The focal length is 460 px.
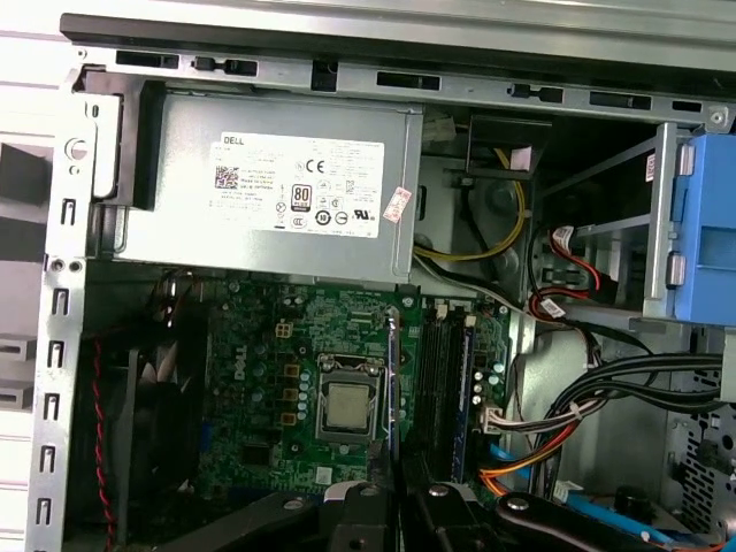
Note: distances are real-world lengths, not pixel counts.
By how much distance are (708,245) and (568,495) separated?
0.20 meters

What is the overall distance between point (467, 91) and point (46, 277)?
0.19 m

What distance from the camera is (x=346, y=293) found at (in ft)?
1.13

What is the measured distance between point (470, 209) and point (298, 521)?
0.972 ft

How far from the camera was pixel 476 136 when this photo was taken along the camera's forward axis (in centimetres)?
20.4

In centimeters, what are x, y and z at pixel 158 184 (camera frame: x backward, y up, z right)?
(-20.2, 4.4, -9.3)

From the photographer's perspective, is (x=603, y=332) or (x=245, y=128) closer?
(x=245, y=128)

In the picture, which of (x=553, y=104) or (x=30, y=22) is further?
(x=30, y=22)

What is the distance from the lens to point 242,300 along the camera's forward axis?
0.34 metres

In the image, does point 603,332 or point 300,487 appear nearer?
point 603,332

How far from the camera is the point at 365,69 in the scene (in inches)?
7.56

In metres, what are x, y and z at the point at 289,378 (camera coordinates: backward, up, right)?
(-0.344, -0.073, -0.058)

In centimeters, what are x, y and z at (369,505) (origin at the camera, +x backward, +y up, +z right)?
(-9.7, -4.8, 0.1)

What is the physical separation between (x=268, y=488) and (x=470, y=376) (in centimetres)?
17.5

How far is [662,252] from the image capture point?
0.20 metres

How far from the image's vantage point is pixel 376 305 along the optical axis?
34.5cm

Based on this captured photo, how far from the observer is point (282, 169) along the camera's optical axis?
7.96 inches

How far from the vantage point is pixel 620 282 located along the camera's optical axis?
351mm

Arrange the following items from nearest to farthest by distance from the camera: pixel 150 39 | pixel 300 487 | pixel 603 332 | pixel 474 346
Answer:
pixel 150 39 → pixel 603 332 → pixel 474 346 → pixel 300 487

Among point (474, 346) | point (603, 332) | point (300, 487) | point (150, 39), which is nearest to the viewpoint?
point (150, 39)

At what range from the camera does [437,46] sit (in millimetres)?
187

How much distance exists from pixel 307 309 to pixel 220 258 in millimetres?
147

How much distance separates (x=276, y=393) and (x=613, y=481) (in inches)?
11.02
